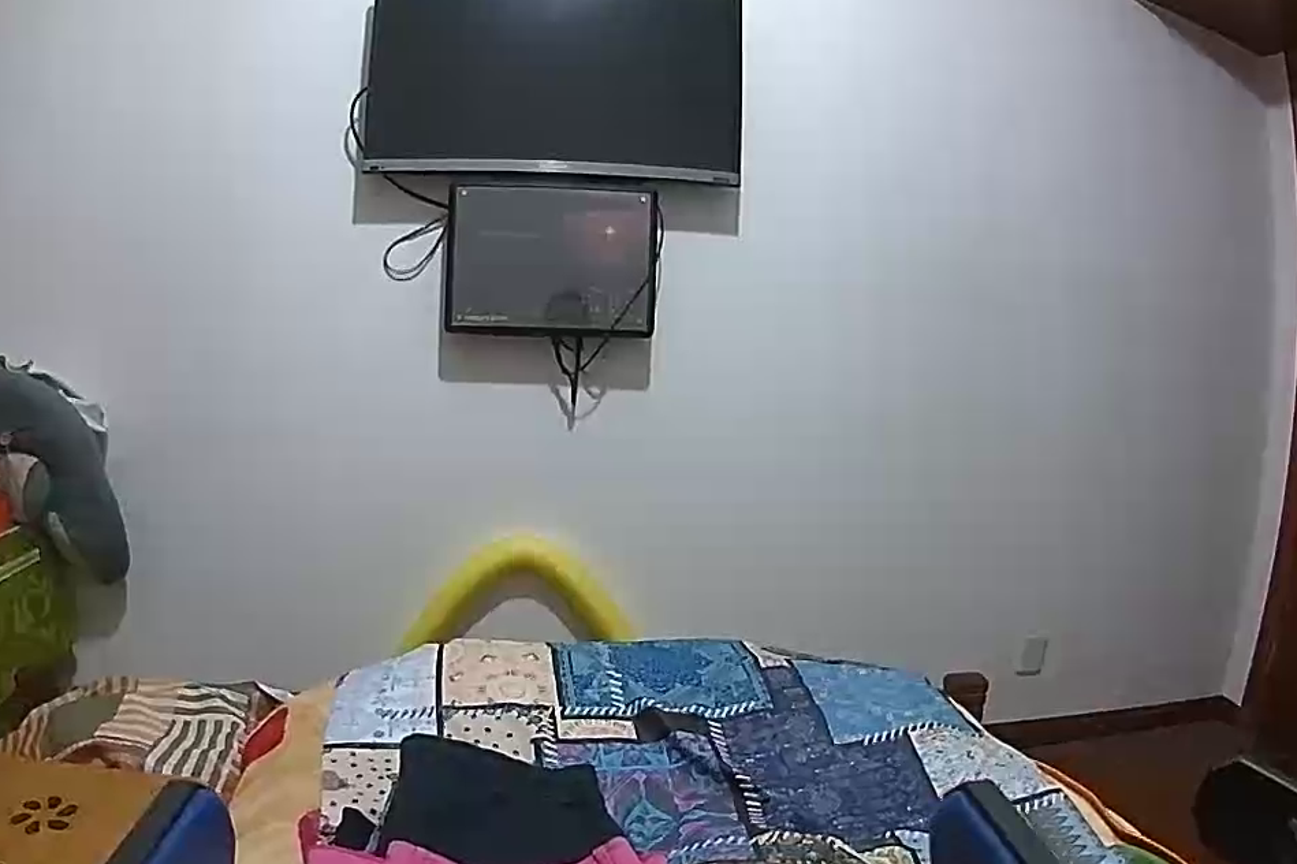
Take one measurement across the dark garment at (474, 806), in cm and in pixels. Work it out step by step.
Real size: about 18.7 cm
Endpoints: (392, 790), (619, 834)
Size in the image = sqrt((619 - 392)^2 + (834 - 790)^2) = 231 px
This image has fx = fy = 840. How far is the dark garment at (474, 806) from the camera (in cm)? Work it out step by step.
Distance = focal length * real size / size in the image = 840 * 18.7 / 231 = 68.0 cm
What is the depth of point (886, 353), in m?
1.687
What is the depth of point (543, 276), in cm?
151.7
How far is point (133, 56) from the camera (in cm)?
137.9
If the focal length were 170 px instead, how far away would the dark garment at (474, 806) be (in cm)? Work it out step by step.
Distance = focal length * real size / size in the image = 170 * 18.7 / 231 = 13.8 cm
